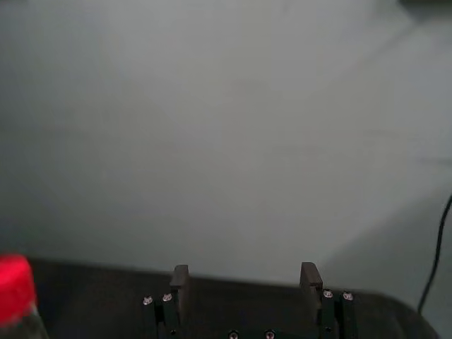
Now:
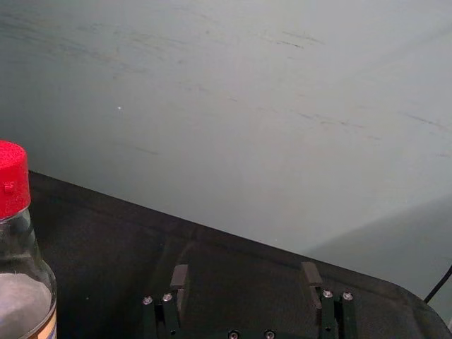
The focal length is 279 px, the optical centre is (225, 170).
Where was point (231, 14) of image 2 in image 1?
[192, 81]
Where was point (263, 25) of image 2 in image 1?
[221, 84]
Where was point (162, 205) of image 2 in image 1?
[166, 261]
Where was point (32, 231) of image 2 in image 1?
[39, 318]
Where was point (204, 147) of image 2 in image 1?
[193, 199]
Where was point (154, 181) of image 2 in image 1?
[153, 240]
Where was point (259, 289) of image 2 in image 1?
[255, 326]
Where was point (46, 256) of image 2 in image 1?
[58, 336]
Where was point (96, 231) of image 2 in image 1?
[101, 302]
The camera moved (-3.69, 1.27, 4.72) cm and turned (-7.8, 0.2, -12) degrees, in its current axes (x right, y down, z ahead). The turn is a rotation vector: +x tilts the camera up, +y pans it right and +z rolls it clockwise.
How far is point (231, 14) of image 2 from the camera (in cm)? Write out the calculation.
Same point in image 1: (192, 81)
Lens distortion: small
Corrected for the turn = (192, 81) rotated by (7.8, -0.2, 12) degrees = (214, 32)
Disparity in y = 32 − 14 = 18 px
Pixels from centre = 32 − 170 = -138 px
Depth = (focal length × move down − pixels from centre × move ahead) / disparity = (279 × 1.27 − (-138) × 4.72) / 18 = (354.33 − (-651.36)) / 18 = 1005.69 / 18 = 55.9 cm
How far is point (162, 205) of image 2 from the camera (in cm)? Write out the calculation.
Same point in image 1: (166, 261)
Lens distortion: small
Corrected for the turn = (166, 261) rotated by (7.8, -0.2, 12) degrees = (154, 207)
Disparity in x = 154 − 162 = -8 px, too small to triangulate
Depth ≈ 73.8 cm
